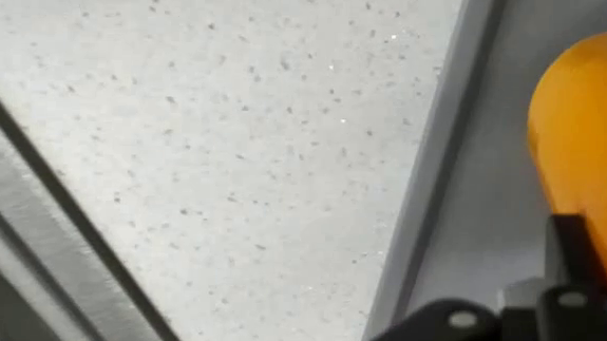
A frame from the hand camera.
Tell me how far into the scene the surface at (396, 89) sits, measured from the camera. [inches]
12.5
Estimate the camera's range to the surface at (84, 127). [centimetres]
32.8
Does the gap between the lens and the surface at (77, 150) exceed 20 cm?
Yep.
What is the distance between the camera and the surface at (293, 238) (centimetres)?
35.8
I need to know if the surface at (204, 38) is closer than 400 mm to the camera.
Yep.
